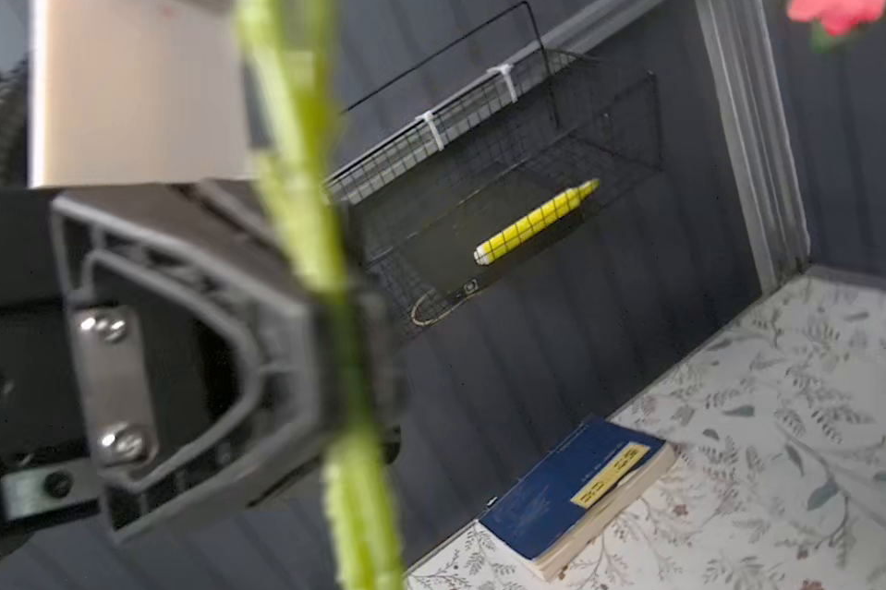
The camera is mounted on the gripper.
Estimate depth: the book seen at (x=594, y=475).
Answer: 66.1cm
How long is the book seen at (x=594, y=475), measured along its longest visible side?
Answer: 18.5cm
